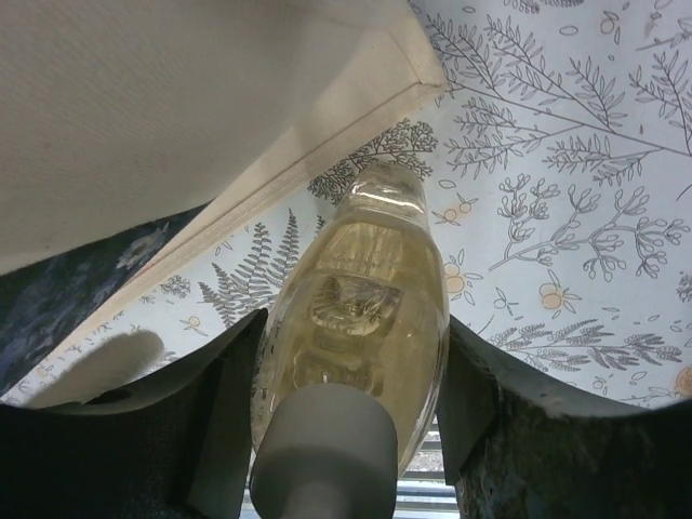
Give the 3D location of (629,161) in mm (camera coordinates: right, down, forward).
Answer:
(142, -52, 212)

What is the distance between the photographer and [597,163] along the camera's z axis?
21.5cm

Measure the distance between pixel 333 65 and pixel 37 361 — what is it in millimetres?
182

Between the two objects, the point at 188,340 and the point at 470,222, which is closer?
the point at 470,222

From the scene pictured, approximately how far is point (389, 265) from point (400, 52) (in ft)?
0.436

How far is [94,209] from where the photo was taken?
105 millimetres

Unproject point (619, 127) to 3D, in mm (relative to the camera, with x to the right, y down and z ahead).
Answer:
(133, -68, 207)

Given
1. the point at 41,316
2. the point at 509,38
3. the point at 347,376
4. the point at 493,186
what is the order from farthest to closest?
1. the point at 493,186
2. the point at 509,38
3. the point at 41,316
4. the point at 347,376

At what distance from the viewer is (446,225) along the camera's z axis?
0.791 feet

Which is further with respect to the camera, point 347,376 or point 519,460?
point 347,376

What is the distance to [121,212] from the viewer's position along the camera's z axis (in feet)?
0.391

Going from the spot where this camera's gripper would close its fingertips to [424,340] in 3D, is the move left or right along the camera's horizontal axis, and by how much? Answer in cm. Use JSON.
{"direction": "right", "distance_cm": 2.2}

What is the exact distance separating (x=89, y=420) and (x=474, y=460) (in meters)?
0.073

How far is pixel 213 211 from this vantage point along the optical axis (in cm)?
26.2

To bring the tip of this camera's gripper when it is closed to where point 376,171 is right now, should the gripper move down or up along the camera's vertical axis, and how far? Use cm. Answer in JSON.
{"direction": "up", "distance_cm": 6.8}

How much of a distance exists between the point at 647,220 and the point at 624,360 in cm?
8.9

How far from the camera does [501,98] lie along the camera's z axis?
0.694 feet

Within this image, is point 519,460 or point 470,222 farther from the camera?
point 470,222

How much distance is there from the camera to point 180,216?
0.158 metres

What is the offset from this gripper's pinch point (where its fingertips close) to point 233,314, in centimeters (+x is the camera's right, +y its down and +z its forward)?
(-7.9, 1.6, 14.1)

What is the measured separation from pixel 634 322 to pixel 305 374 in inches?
8.75

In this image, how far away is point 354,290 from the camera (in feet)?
0.398

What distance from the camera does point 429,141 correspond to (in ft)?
0.739

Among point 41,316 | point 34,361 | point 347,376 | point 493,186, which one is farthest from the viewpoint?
point 493,186

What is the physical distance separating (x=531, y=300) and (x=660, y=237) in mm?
73

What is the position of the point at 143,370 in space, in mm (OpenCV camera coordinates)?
(-160, 82, 325)

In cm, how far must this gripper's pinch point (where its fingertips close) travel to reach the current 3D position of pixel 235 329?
4.3
